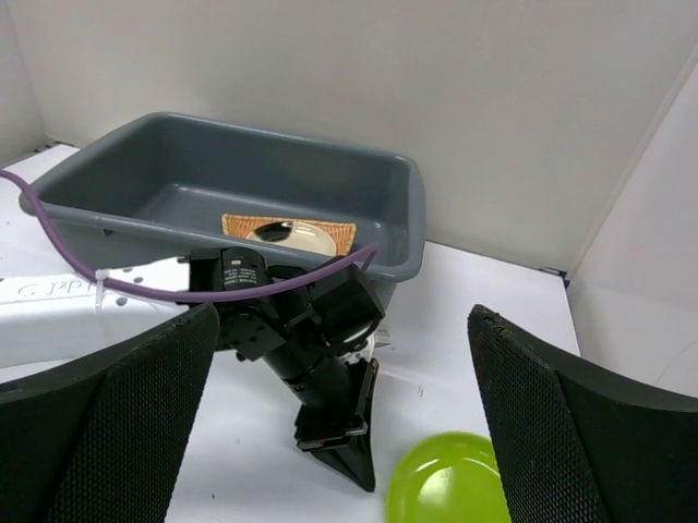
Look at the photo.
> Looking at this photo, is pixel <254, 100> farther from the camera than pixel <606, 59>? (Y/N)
Y
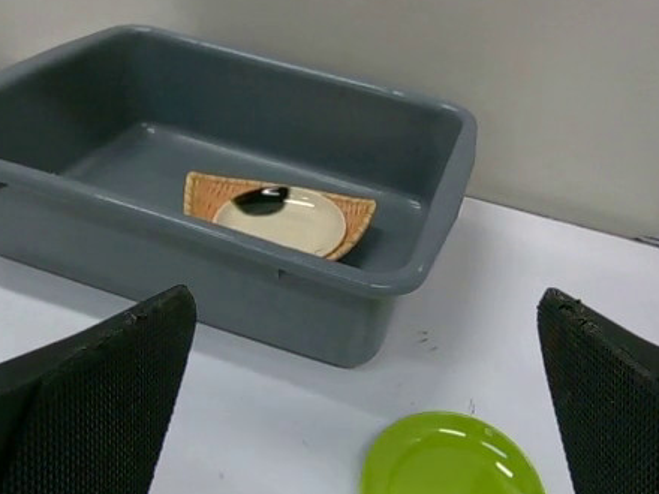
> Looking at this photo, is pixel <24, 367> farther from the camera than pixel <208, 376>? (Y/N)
N
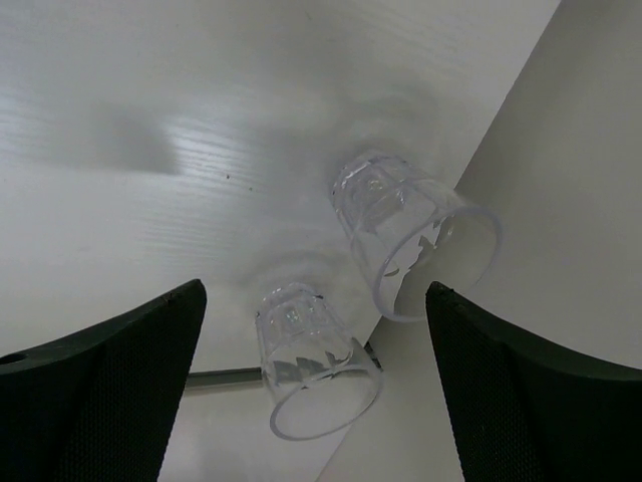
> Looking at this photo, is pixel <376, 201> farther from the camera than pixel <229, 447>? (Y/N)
N
